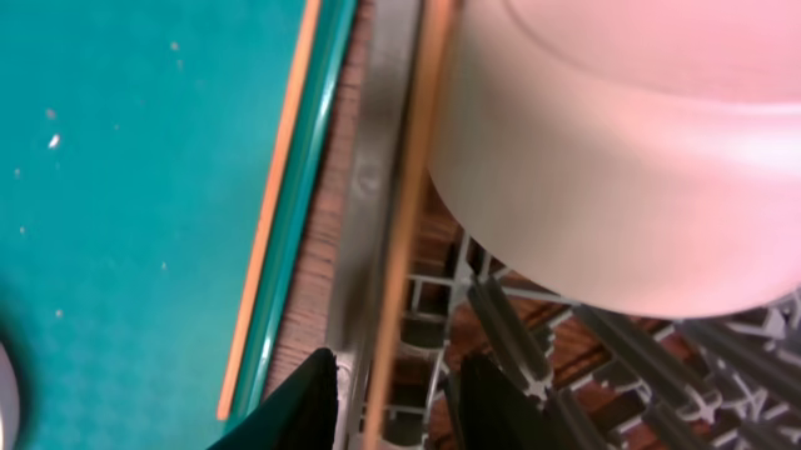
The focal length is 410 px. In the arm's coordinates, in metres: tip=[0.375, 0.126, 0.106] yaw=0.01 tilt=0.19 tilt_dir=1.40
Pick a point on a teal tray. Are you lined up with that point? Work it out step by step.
Teal tray: pixel (145, 80)
Where the gripper would land: (390, 253)
Error right in the image ≈ -0.110 m
Error up in the image ≈ 0.076 m
Image right, in the arm's axes = (cos(yaw), sin(yaw)) = (cos(0.01), sin(0.01)) = (1.000, 0.010)
Image up, in the arm's axes = (-sin(yaw), cos(yaw)) = (-0.010, 1.000)
Move = error right × image right + error up × image up = -0.110 × (1.000, 0.010) + 0.076 × (-0.010, 1.000) = (-0.111, 0.075) m
Target = tip + move = (0.375, 0.126) + (-0.111, 0.075) = (0.264, 0.201) m
Length of the move = √((-0.111)² + 0.075²) = 0.134 m
Lined up (within 0.02 m)? 0.134 ≥ 0.02, so no
